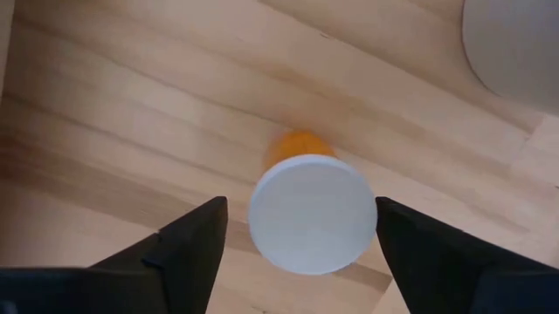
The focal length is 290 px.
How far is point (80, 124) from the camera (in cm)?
15.7
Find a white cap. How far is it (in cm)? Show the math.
Pixel: (313, 206)
Opposite edges: (251, 205), (376, 223)
Size in the image = sqrt((376 - 251)^2 + (223 - 205)^2) = 126 px
Actual size ≈ 4.5 cm
Depth = focal length * actual size / size in the image = 290 * 4.5 / 126 = 10.4 cm
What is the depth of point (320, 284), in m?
0.188
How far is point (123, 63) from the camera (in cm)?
14.8
